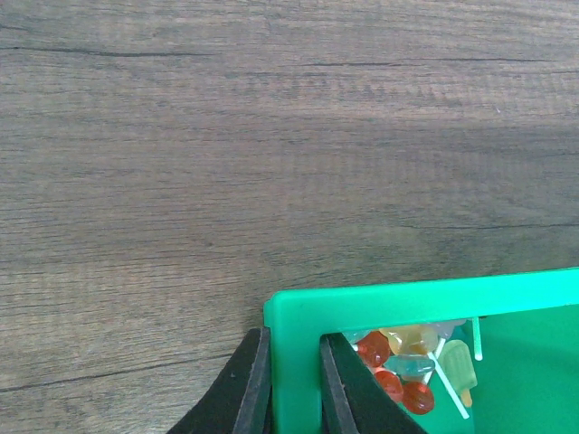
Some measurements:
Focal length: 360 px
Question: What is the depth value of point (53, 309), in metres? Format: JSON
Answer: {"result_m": 0.136}

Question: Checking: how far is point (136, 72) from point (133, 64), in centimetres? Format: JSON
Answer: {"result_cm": 0.4}

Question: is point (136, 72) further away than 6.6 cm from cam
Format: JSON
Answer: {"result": true}

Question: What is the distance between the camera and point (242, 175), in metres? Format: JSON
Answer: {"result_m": 0.160}

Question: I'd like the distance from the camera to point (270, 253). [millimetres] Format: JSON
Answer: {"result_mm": 159}

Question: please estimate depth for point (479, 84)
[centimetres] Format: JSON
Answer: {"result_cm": 20.1}

